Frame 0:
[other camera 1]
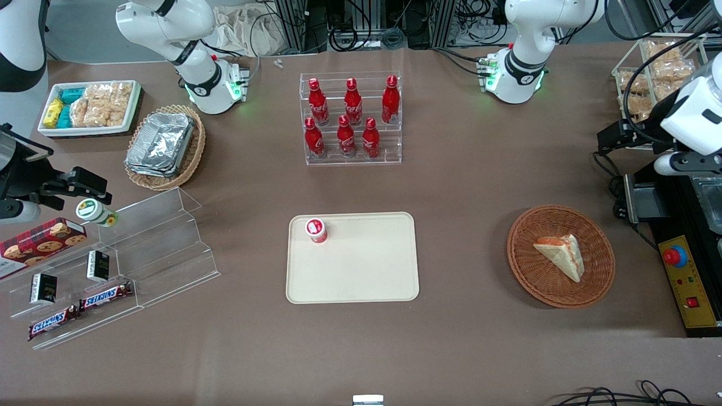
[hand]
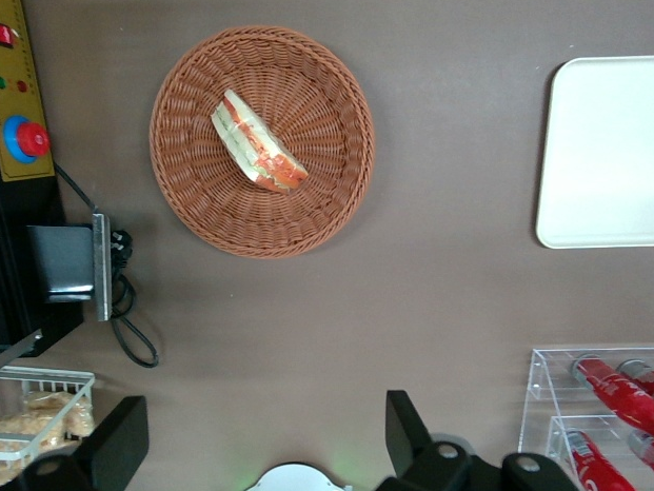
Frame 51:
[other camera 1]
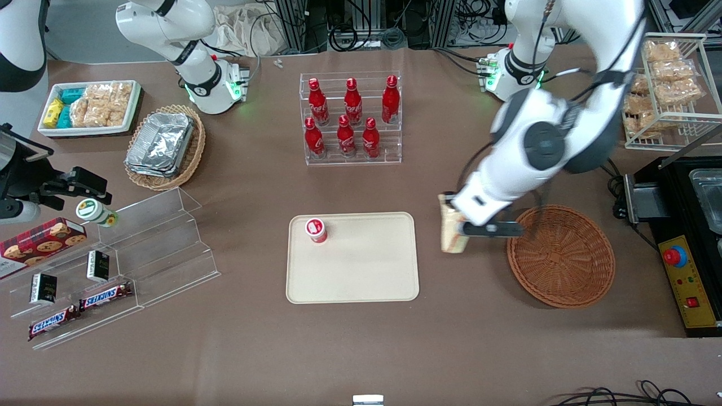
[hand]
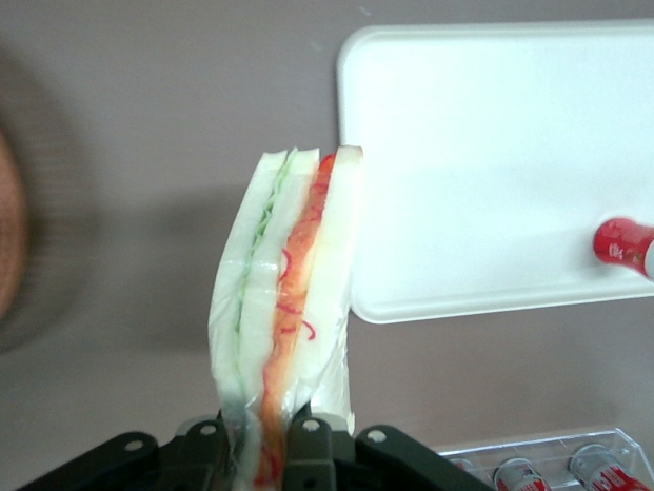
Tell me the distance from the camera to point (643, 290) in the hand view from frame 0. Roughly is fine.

about 0.63 m

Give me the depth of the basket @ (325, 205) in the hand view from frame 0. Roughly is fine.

about 0.58 m

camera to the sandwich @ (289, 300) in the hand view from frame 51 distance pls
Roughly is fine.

about 0.13 m

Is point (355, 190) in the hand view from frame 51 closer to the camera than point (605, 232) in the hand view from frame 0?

yes

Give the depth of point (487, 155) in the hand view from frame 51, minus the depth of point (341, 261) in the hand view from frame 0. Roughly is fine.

-0.24 m

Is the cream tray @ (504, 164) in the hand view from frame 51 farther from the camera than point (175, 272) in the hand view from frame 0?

no

